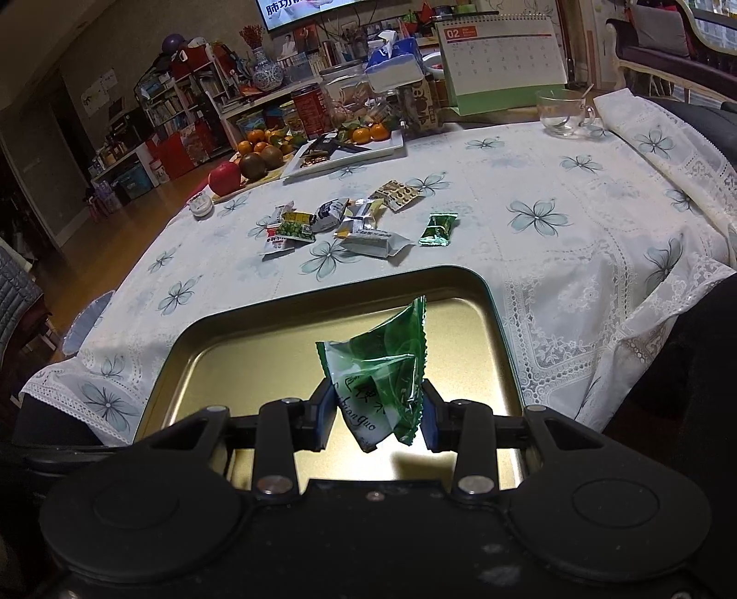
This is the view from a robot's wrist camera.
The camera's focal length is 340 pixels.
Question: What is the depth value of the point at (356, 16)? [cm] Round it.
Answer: 211 centimeters.

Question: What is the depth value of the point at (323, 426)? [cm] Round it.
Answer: 10 centimeters.

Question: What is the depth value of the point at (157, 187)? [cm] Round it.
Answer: 270 centimeters.

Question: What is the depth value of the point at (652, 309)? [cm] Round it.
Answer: 21 centimeters.

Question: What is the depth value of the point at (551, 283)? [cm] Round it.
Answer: 29 centimeters.

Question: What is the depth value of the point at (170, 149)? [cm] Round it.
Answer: 248 centimeters.

